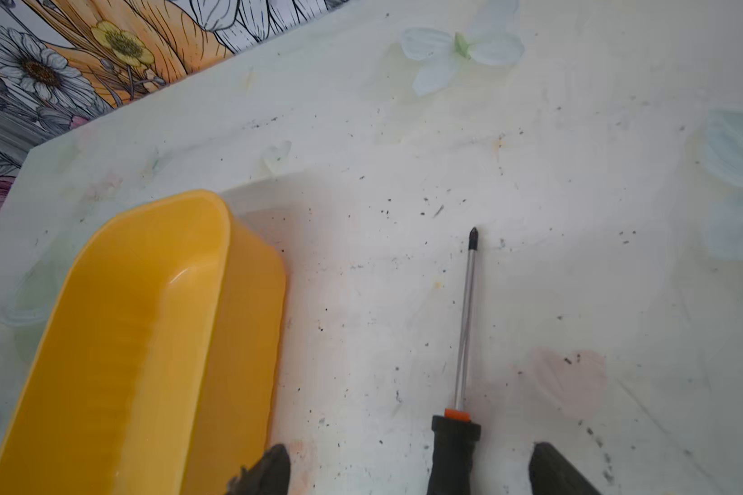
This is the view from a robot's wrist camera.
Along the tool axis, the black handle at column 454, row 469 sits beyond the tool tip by 3.2 cm.
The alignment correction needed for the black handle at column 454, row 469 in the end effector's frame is 2.0 cm to the right and 5.6 cm down.
